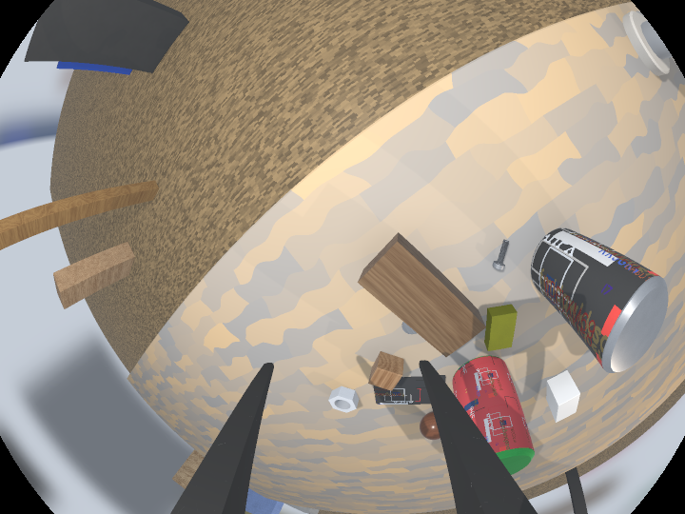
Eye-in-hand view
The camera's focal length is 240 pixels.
The can @ 495,409 — depth? Answer in a sentence.
=> The z-distance from the camera to the can @ 495,409 is 143 mm.
Depth estimate for the nut @ 344,395, please. Answer in a sentence.
=> Looking through the camera, the nut @ 344,395 is about 259 mm away.
What's the depth of the card @ 404,392 in this frame? Answer in a sentence.
=> The photo places the card @ 404,392 at a depth of 252 mm.
Does the bolt @ 500,256 lie beyond 300 mm of the camera? Answer yes or no.
=> No.
Is the block @ 421,296 out past 300 mm from the camera? Answer yes or no.
=> No.
How far is the cube @ 386,371 from the card @ 404,392? Answer in a sentence.
=> As the crow flies, the cube @ 386,371 to the card @ 404,392 is 72 mm.
How far into the scene is the cube @ 386,371, counting from the camera? Answer in a sentence.
=> The cube @ 386,371 lies at roughly 214 mm from the camera.
How much further from the lens than the spot at 420,469 is the spot at 216,145? Answer in a sentence.
=> The spot at 216,145 sits deeper in the scene than the spot at 420,469, by 553 mm.
